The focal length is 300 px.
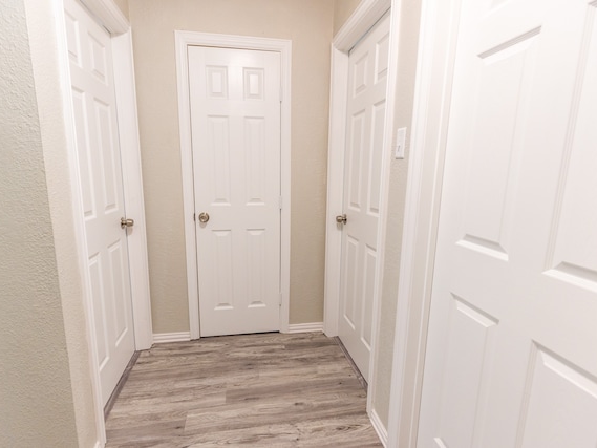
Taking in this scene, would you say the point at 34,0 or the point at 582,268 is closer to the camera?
the point at 582,268

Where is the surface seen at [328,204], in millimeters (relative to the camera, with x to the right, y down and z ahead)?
(210, -138, 2109)

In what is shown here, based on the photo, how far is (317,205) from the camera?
7.19 ft

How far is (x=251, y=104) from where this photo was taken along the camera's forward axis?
198cm

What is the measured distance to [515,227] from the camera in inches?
31.9

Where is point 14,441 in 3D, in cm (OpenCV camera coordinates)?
(-105, 80, 108)

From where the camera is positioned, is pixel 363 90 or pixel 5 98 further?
pixel 363 90

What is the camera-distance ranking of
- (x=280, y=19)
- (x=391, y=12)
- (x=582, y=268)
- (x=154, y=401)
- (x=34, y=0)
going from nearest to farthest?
(x=582, y=268), (x=34, y=0), (x=391, y=12), (x=154, y=401), (x=280, y=19)

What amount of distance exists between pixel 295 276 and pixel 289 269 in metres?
0.08

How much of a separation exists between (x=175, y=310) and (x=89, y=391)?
91cm

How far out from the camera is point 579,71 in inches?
26.0

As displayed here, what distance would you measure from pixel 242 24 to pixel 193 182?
1048 millimetres

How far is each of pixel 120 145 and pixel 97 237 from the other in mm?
643

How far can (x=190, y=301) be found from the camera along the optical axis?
2119 mm

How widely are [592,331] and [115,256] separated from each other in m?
1.99

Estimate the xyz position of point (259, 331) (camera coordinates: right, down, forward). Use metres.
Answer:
(-0.30, 0.82, 2.29)

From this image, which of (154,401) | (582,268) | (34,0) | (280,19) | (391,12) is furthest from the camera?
(280,19)

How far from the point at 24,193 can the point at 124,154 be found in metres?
0.93

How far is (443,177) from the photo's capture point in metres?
1.04

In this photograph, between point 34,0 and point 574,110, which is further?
point 34,0

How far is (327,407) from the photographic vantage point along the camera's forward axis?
1596 millimetres

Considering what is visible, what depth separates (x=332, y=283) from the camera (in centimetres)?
221

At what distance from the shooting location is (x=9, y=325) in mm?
1027
